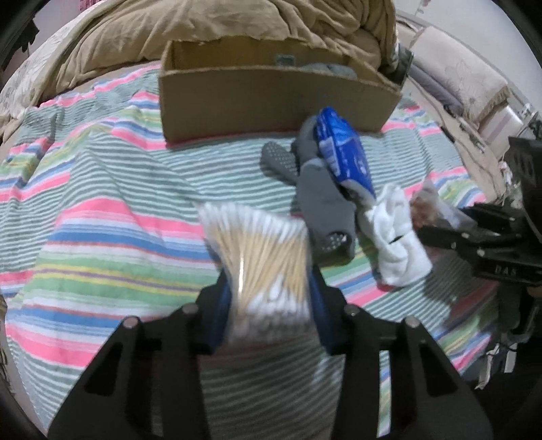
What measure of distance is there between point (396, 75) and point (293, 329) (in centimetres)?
85.3

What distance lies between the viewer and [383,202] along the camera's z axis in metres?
0.156

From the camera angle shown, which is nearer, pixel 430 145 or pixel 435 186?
pixel 435 186

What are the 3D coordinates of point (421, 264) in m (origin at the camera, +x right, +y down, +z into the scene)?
(0.125, 0.037, 0.134)

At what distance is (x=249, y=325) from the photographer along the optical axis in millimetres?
85

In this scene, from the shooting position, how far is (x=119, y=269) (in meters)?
0.081

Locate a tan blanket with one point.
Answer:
(220,30)

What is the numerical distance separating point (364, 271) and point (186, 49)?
29.5 cm

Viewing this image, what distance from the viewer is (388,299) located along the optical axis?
15.0 centimetres

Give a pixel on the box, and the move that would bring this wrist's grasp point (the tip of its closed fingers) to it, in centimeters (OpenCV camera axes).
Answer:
(271, 101), offset (0.2, -13.0, 2.0)

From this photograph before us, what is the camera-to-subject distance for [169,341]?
55 millimetres

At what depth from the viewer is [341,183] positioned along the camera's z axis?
0.126 metres

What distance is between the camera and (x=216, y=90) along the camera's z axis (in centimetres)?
12.6

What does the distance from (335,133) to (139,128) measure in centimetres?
17.0

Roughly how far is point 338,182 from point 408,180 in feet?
0.475

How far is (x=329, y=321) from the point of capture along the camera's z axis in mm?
72

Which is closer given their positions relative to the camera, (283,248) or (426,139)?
(283,248)

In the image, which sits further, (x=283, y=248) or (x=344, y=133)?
(x=344, y=133)

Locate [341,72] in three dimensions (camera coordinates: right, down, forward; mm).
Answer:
(96, -194, 213)
